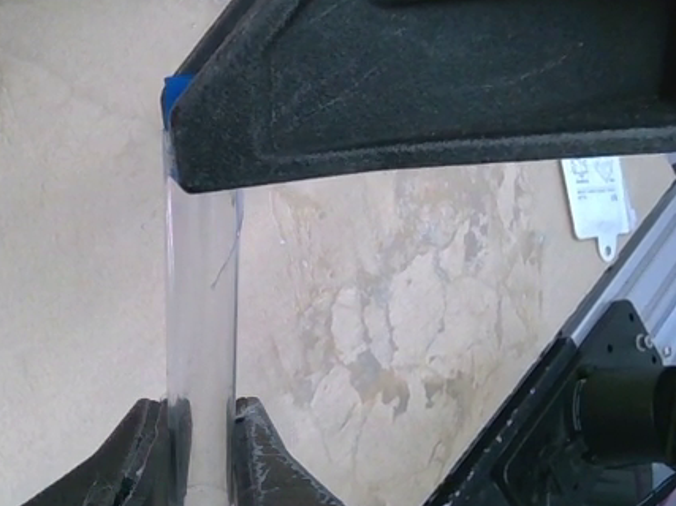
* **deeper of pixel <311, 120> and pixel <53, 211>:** pixel <53, 211>
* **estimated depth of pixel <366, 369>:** 395 mm
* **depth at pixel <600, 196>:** 568 mm
